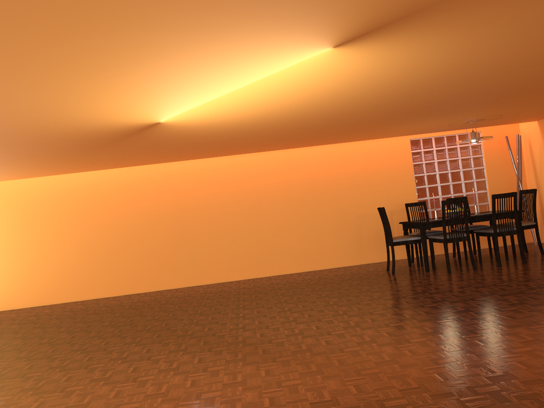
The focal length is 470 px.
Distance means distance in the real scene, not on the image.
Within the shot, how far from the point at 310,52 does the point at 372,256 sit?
15.5 ft

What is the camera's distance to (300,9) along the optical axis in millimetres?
1951

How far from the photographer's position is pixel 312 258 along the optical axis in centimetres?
674

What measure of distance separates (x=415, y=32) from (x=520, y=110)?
3688 millimetres

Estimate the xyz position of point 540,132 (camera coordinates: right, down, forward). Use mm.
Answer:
(3706, -982, 6518)

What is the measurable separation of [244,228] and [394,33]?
4597 millimetres

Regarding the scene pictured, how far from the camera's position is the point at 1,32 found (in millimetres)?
1832

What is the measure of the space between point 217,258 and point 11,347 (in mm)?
2991

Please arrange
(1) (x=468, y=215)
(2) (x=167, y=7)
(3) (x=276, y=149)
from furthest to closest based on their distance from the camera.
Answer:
(3) (x=276, y=149) > (1) (x=468, y=215) > (2) (x=167, y=7)

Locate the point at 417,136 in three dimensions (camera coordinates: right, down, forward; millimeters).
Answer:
(2127, -982, 6882)

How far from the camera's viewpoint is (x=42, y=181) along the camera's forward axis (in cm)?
654

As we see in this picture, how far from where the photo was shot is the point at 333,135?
555 centimetres

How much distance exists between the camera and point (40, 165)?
519 cm

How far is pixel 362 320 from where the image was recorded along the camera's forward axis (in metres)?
3.59

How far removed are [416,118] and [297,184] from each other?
215 centimetres

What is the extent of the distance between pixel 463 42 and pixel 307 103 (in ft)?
4.35

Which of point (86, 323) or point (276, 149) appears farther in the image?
point (276, 149)

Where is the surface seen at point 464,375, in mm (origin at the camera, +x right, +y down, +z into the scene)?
(933, 831, 2292)

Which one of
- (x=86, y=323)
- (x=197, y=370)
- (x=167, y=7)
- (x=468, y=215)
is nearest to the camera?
(x=167, y=7)

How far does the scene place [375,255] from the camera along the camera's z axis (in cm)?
680

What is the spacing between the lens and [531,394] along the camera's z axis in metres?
1.99

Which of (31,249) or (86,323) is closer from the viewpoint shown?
(86,323)

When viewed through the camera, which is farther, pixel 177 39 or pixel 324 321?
pixel 324 321
